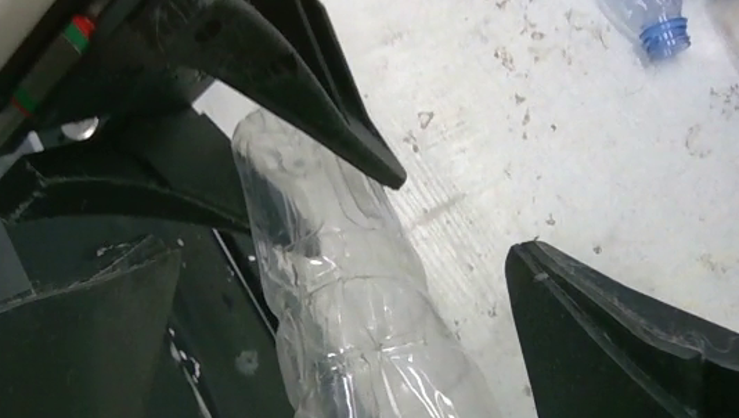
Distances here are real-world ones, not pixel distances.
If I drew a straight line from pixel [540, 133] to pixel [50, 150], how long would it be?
35.8 cm.

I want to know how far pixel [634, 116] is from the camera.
44.7 cm.

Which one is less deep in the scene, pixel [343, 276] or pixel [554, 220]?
Pixel [343, 276].

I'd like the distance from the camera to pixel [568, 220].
43.2 cm.

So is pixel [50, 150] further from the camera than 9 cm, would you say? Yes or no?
Yes.

